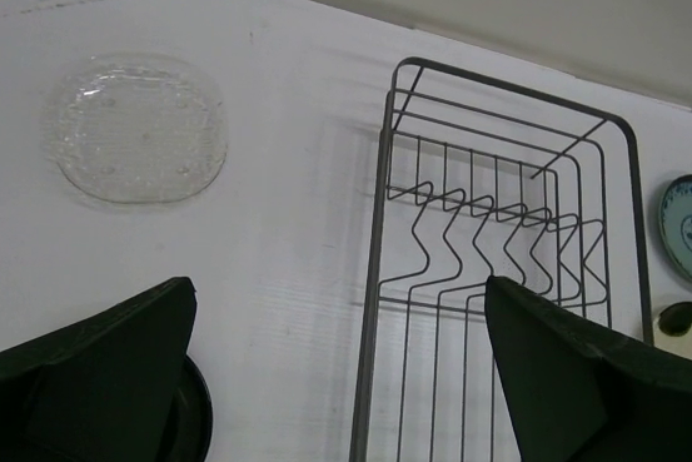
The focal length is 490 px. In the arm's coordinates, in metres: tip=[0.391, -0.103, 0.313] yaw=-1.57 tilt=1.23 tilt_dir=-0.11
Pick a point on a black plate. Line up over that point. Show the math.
Black plate: at (189, 427)
Spot straight below the gripper: (246, 360)
Offset right in the image ~ -0.041 m
Offset up in the image ~ -0.053 m
Image right, in the arm's axes = (cos(yaw), sin(yaw)) = (cos(-1.57), sin(-1.57)) = (0.001, -1.000)
Image up, in the arm's axes = (-sin(yaw), cos(yaw)) = (1.000, 0.001)
Move = offset right * image right + offset up * image up = -0.041 * (0.001, -1.000) + (-0.053) * (1.000, 0.001) = (-0.053, 0.041) m
New position = tip + move = (0.391, -0.103) + (-0.053, 0.041) = (0.338, -0.062) m
Length of the move = sqrt((-0.053)**2 + 0.041**2) = 0.067 m
Lined up before moving (within 0.02 m)? 0.067 >= 0.02, so no
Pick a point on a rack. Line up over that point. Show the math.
Rack: at (503, 175)
Spot straight below the gripper: (246, 360)
Offset right in the image ~ 0.268 m
Offset up in the image ~ 0.204 m
Image right, in the arm's axes = (cos(yaw), sin(yaw)) = (cos(-1.57), sin(-1.57)) = (0.001, -1.000)
Image up, in the arm's axes = (-sin(yaw), cos(yaw)) = (1.000, 0.001)
Move = offset right * image right + offset up * image up = 0.268 * (0.001, -1.000) + 0.204 * (1.000, 0.001) = (0.204, -0.268) m
New position = tip + move = (0.391, -0.103) + (0.204, -0.268) = (0.595, -0.371) m
Length of the move = sqrt(0.204**2 + (-0.268)**2) = 0.337 m
Lined up before moving (within 0.02 m)? 0.337 >= 0.02, so no
